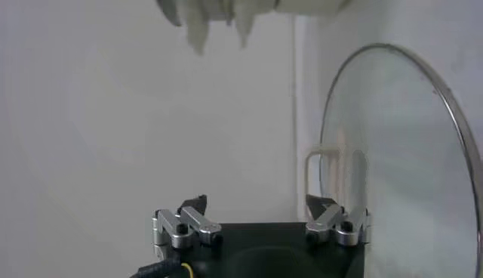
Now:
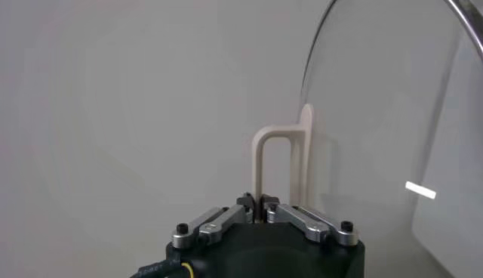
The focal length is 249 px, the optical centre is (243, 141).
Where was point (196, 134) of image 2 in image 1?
[106, 156]
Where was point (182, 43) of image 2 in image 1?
[84, 83]
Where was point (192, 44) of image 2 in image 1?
[93, 84]
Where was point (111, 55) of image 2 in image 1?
[26, 99]
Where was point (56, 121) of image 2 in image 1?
out of view
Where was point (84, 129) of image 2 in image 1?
[9, 164]
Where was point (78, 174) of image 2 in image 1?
[5, 206]
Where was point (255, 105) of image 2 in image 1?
[150, 126]
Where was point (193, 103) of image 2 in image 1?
[100, 131]
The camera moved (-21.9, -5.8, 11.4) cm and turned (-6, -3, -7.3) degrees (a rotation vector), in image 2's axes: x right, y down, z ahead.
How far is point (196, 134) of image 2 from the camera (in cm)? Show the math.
Same point in image 1: (106, 156)
Lens distortion: small
Corrected for the turn = (106, 156) rotated by (6, 3, 7.3) degrees = (123, 114)
Shift in x = 123 − 196 = -73 px
Pixels from centre = 123 − 243 = -120 px
Depth = (focal length × move right − pixels from centre × move ahead) / shift = (249 × (-21.9) − (-120) × 11.4) / (-73) = (-5453.1 − (-1368)) / (-73) = -4085.1 / (-73) = 56.0 cm
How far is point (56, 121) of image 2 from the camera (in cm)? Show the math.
Same point in image 1: out of view, so can't triangulate
Estimated depth ≈ 57.3 cm
